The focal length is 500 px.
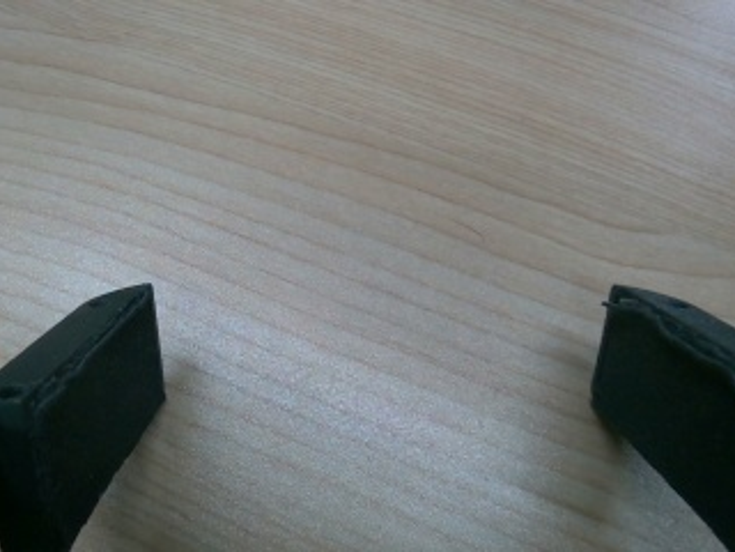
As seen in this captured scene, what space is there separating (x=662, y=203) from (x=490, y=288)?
0.164ft

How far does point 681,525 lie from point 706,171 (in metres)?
0.084

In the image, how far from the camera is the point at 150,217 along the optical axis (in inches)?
4.52

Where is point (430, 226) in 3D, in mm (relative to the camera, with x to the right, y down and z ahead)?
(14, -11, 117)

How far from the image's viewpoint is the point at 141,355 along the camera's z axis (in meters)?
0.076

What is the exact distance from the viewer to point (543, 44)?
0.148m

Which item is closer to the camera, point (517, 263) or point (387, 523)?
point (387, 523)

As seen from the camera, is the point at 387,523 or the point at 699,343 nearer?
the point at 699,343

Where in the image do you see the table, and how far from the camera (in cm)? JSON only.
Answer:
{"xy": [366, 173], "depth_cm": 12.4}

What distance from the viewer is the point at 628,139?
0.133 m

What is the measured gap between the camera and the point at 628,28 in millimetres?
154

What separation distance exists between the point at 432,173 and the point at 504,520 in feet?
0.254

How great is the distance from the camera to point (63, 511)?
2.28 inches

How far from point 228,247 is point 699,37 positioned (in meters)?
0.149

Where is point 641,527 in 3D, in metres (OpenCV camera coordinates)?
(0.048, 0.045, 0.091)

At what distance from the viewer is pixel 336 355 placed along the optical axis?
10.2cm

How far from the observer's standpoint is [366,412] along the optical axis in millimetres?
97
